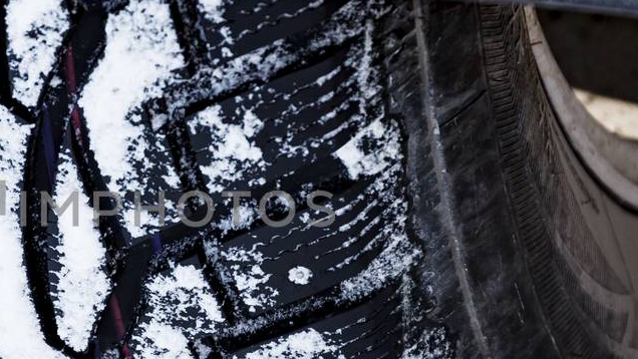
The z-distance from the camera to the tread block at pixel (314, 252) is 54.8 cm.
